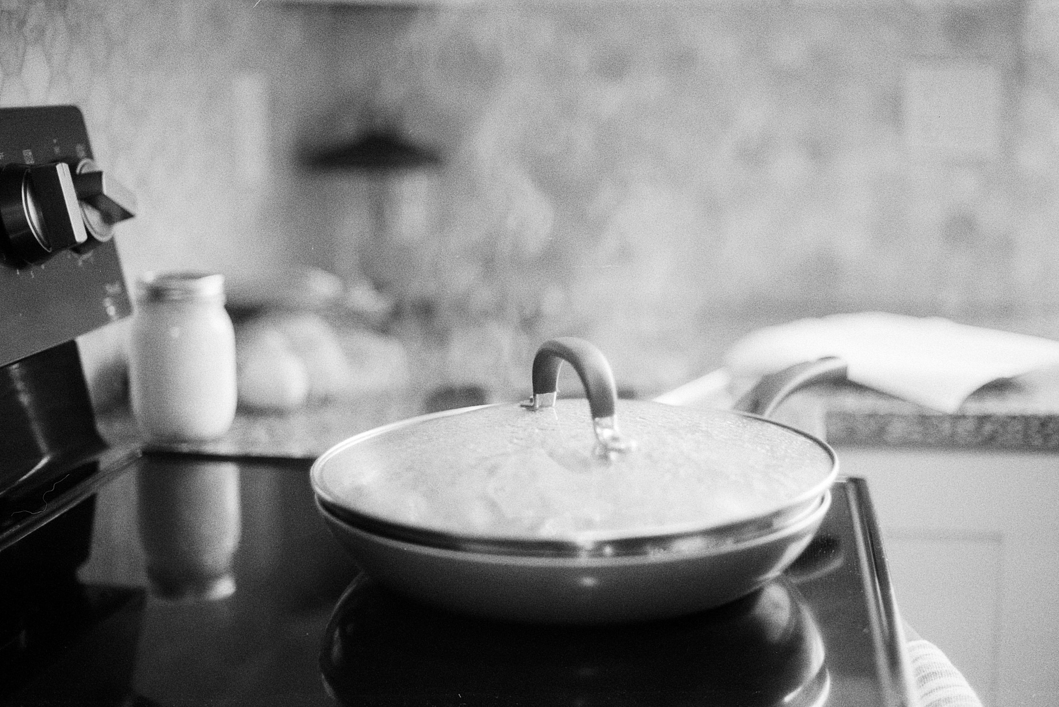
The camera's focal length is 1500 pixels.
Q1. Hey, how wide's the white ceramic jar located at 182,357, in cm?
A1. Probably around 10.0 cm.

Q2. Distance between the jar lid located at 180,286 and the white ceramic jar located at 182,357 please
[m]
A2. Estimated: 0.070 m.

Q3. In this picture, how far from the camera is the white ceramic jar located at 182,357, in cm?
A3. The camera is 143.3 cm from the white ceramic jar located at 182,357.

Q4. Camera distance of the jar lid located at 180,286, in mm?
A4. The depth is 1413 mm.

